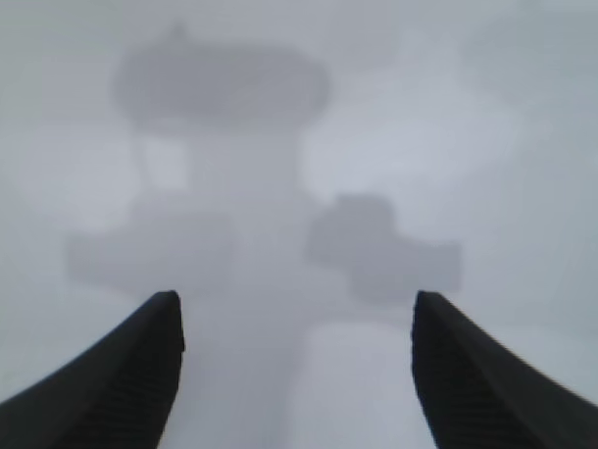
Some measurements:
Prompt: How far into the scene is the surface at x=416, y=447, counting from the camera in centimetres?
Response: Approx. 23.5 cm

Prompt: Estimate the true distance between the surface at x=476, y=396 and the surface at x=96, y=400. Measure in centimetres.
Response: Approx. 6.2 cm

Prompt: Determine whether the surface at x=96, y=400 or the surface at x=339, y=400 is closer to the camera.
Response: The surface at x=96, y=400

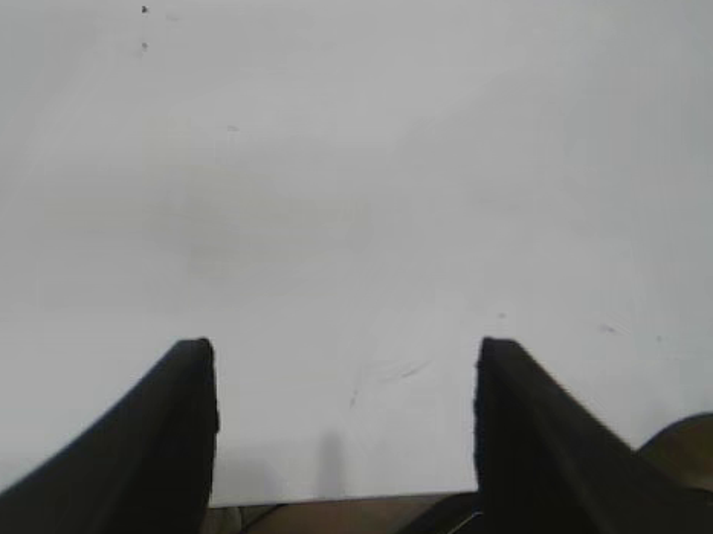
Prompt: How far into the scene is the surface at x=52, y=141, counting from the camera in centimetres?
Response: Approx. 28.3 cm

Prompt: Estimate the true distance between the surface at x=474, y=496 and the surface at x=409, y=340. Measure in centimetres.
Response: Approx. 5.3 cm

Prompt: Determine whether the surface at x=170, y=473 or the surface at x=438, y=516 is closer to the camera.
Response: The surface at x=170, y=473

